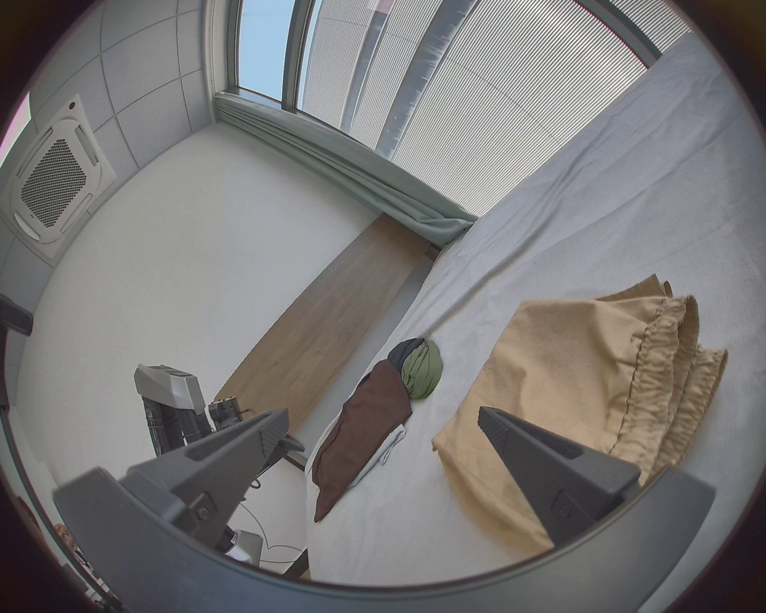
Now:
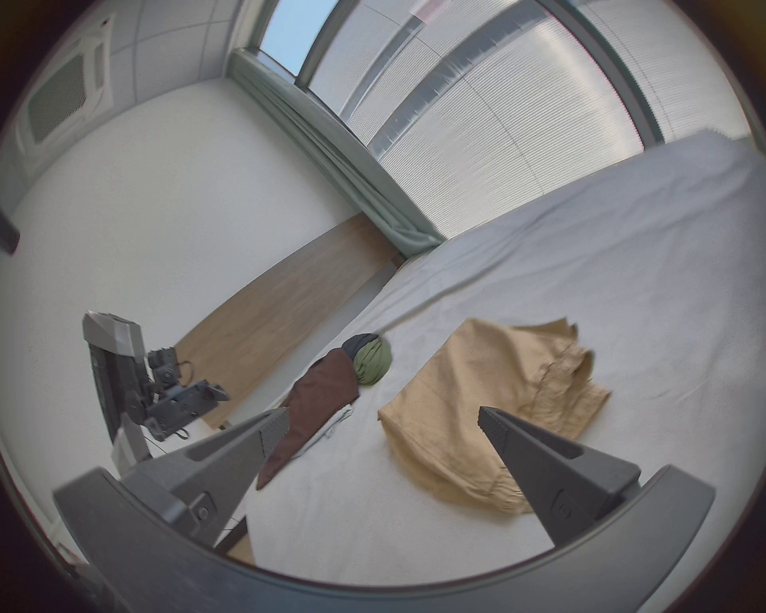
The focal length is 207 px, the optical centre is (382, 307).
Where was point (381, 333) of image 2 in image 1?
[427, 336]
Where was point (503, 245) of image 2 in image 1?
[542, 206]
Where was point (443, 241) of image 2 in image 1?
[474, 221]
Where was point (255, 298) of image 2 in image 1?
[295, 323]
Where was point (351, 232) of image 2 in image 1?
[377, 235]
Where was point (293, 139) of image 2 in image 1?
[297, 161]
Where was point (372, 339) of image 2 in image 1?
[417, 345]
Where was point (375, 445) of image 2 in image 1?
[433, 475]
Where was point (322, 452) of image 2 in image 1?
[377, 481]
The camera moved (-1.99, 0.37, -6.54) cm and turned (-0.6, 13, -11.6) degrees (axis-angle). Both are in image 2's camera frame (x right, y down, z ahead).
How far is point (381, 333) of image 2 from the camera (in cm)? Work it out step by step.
In image 1: (427, 336)
Lens distortion: small
Corrected for the turn = (427, 336) rotated by (0.6, -13, 11.6) degrees = (373, 337)
Shift in x = 373 - 381 = -8 px, too small to triangulate
Estimated depth ≈ 67.0 cm
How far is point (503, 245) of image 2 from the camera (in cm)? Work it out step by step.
In image 1: (542, 206)
Lens distortion: too large to triangulate
Estimated depth ≈ 59.0 cm
